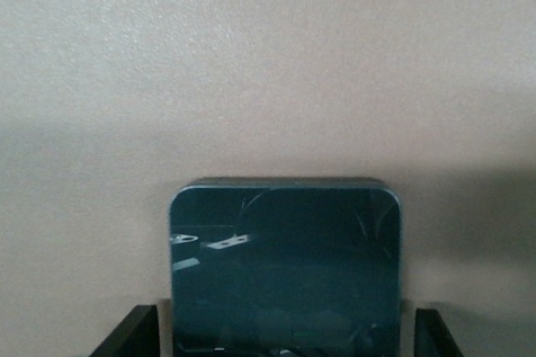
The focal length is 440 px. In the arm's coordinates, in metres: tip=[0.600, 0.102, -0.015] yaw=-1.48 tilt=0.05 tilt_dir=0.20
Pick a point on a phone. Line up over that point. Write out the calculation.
Phone: pixel (287, 293)
Going straight down, the gripper lands at: (290, 319)
Offset right in the picture ≈ 0.001 m
Offset up in the picture ≈ 0.020 m
Picture right, in the arm's axes = (cos(yaw), sin(yaw)) = (cos(-1.48), sin(-1.48)) = (0.091, -0.996)
Picture up, in the arm's axes = (-sin(yaw), cos(yaw)) = (0.996, 0.091)
Move = offset right × picture right + offset up × picture up = 0.001 × (0.091, -0.996) + 0.020 × (0.996, 0.091) = (0.020, 0.001) m
Goal = tip + move = (0.600, 0.102) + (0.020, 0.001) = (0.620, 0.103) m
Length of the move = √(0.020² + 0.001²) = 0.02002 m
Lined up already (within 0.02 m)? 0.02002 ≥ 0.02, so no
